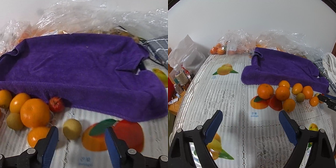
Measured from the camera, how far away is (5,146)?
0.399ft

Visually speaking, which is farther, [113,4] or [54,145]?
[113,4]

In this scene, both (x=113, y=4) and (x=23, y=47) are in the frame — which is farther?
(x=23, y=47)

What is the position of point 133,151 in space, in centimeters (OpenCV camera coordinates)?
(3.7, 4.8, 6.8)

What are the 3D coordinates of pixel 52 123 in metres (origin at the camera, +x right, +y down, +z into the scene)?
(-0.045, 0.055, 0.150)

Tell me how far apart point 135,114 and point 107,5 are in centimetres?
30.4

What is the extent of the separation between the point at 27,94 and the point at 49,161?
119 millimetres

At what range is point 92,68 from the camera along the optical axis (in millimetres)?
226

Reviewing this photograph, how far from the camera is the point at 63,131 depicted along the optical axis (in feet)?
0.41

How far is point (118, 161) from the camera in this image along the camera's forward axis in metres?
0.07

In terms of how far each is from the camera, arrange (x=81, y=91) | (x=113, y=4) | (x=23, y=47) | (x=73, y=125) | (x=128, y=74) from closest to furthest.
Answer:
(x=73, y=125)
(x=81, y=91)
(x=128, y=74)
(x=113, y=4)
(x=23, y=47)

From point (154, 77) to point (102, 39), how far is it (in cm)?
17.8

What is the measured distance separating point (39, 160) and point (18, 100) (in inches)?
4.51

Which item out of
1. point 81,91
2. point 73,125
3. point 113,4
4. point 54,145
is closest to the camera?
point 54,145

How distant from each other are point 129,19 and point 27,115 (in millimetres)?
312

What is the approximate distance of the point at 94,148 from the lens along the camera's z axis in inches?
4.80

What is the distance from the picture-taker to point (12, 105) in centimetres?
14.9

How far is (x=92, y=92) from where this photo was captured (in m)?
0.14

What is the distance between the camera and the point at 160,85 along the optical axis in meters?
0.14

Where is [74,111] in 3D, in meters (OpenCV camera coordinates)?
(-0.014, 0.040, 0.162)

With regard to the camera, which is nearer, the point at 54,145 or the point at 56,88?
the point at 54,145

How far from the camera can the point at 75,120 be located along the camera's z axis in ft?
0.43

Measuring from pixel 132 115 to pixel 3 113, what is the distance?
0.704 feet
